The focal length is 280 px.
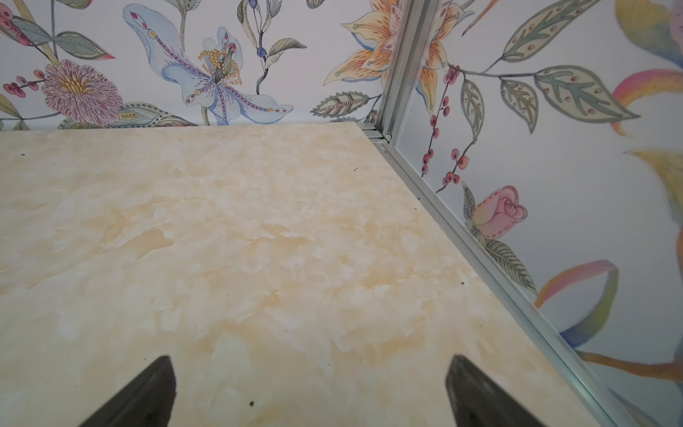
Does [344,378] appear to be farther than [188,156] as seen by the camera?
No

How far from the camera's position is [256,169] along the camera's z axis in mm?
340

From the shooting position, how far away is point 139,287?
0.654ft

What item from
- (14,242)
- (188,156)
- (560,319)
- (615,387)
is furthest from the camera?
(188,156)

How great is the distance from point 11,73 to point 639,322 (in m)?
0.699

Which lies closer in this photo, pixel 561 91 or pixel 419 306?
pixel 419 306

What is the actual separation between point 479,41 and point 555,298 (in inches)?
11.28

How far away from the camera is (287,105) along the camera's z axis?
462 millimetres

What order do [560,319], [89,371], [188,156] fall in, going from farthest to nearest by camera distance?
[188,156] → [560,319] → [89,371]

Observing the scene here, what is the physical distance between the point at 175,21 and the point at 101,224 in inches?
10.49

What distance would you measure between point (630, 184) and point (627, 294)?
0.083 m

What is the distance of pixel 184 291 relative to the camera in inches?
8.07

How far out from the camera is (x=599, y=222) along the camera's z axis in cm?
27.0

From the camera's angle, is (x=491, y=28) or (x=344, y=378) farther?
(x=491, y=28)

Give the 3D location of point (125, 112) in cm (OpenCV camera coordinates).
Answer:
(-32.0, -13.9, 38.0)

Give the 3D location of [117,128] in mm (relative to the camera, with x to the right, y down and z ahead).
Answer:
(-340, -120, 387)

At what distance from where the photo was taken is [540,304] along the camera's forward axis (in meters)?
0.318

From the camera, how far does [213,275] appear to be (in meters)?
0.221

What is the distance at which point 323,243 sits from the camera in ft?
0.889

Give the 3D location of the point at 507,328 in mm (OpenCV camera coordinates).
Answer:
(130, 86, 239)

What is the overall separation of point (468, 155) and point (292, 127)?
25.4 centimetres

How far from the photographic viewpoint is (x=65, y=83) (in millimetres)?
333

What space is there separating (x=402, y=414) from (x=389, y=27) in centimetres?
47.3
